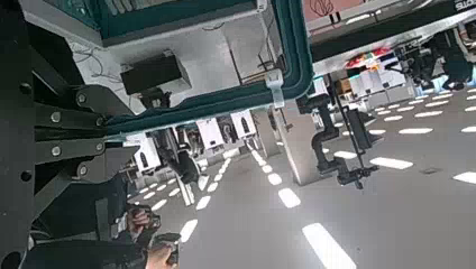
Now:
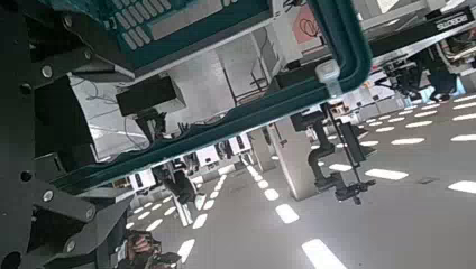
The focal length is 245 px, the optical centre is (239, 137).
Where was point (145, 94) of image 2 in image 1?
[150, 73]
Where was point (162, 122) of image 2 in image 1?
[166, 102]
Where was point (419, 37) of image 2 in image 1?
[435, 17]
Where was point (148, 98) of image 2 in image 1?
[152, 77]
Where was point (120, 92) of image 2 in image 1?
[125, 70]
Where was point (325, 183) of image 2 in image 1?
[327, 166]
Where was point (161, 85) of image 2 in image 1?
[166, 64]
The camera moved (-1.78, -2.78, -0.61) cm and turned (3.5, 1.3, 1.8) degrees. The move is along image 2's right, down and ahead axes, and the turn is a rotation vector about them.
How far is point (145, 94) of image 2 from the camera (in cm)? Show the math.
Same point in image 1: (150, 73)
Lens distortion: small
Without the rotation = (150, 73) rotated by (-3.5, -1.3, -1.8) degrees = (143, 91)
Shift in y = 91 - 94 = -3 px, too small to triangulate
Depth by eye ≈ 234.9 cm
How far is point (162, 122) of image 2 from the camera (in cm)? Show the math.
Same point in image 1: (166, 102)
Lens distortion: small
Without the rotation = (166, 102) rotated by (-3.5, -1.3, -1.8) degrees = (160, 119)
Shift in y = 119 - 122 = -3 px, too small to triangulate
Depth by eye ≈ 245.3 cm
